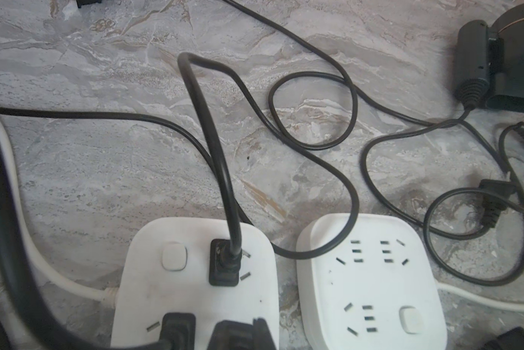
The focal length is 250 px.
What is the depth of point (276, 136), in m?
0.24
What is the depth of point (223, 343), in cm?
8.1
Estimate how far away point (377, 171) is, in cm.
25.3
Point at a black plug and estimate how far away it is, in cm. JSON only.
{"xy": [502, 188], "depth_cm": 24.7}
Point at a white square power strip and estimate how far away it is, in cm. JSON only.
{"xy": [374, 321], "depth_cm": 16.5}
